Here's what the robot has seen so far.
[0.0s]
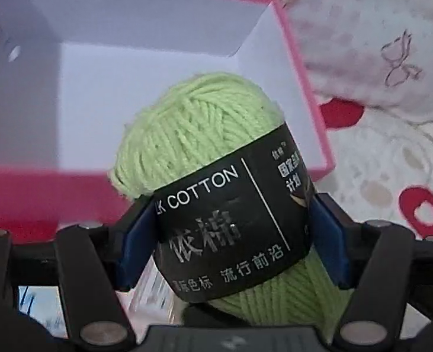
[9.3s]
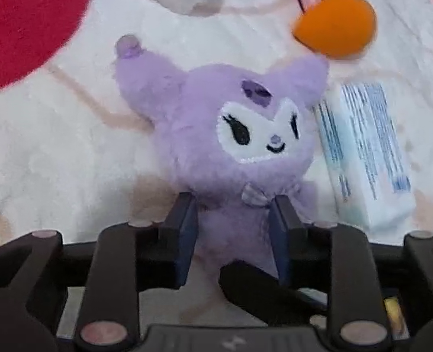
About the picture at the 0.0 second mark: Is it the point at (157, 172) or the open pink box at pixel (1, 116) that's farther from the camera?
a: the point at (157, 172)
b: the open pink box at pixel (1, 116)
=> b
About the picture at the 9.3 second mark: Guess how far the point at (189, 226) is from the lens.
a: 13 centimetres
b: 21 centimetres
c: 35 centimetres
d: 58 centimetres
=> a
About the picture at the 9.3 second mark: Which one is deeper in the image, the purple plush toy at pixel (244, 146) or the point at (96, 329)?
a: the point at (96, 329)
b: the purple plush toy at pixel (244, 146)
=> b
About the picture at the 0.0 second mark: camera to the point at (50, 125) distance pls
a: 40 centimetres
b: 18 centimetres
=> a
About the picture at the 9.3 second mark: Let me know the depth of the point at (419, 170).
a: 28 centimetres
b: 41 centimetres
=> a
